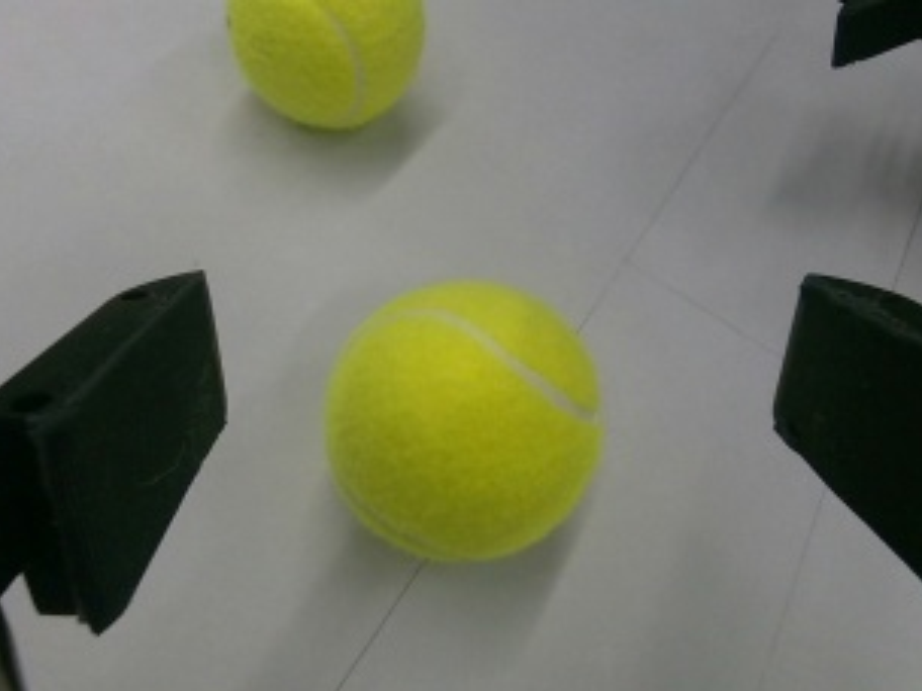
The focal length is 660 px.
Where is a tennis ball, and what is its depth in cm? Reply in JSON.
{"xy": [465, 398], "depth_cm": 13.1}
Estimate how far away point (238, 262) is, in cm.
21.1
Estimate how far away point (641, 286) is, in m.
0.237
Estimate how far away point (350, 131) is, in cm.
24.9
